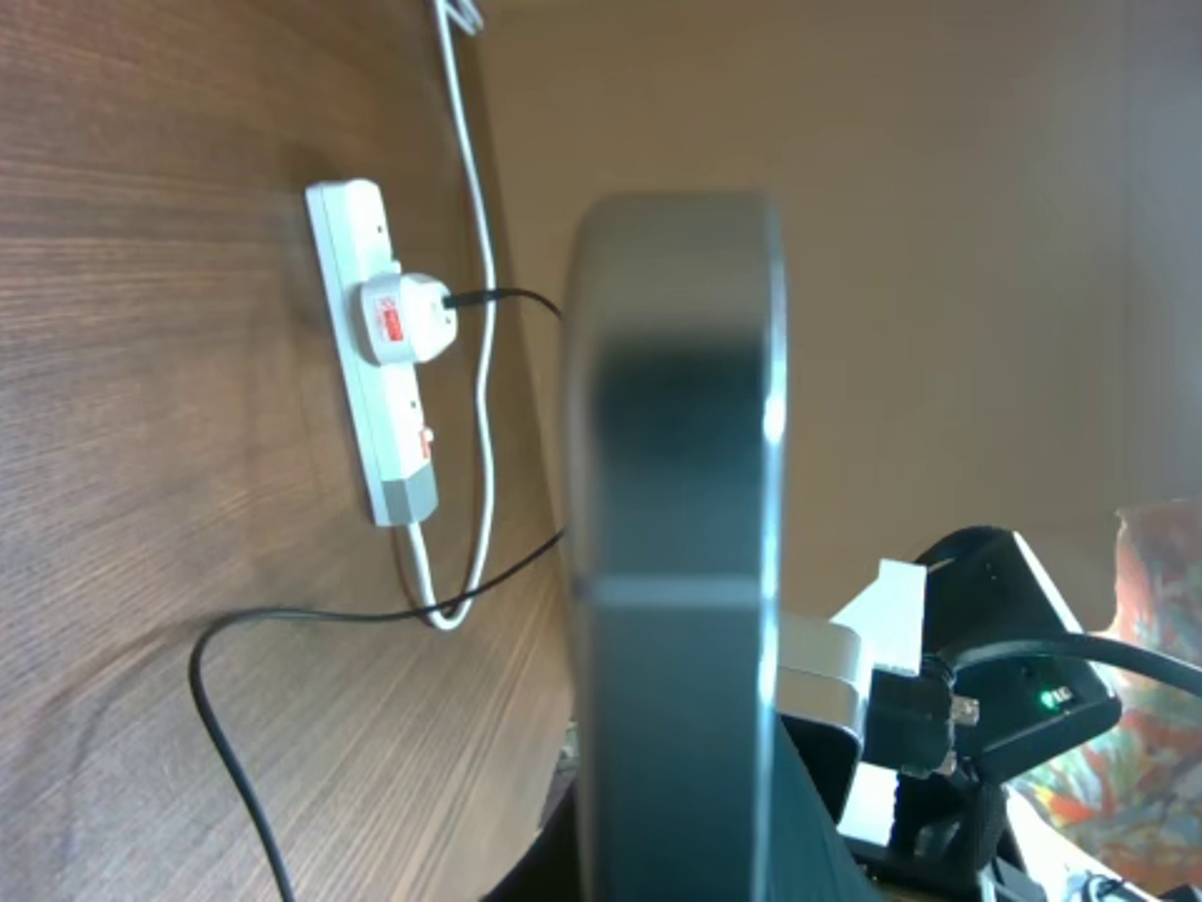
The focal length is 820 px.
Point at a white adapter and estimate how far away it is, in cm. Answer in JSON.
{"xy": [391, 316], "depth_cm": 44.2}
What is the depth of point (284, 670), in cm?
38.1
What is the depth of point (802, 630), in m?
0.155
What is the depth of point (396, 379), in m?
0.481
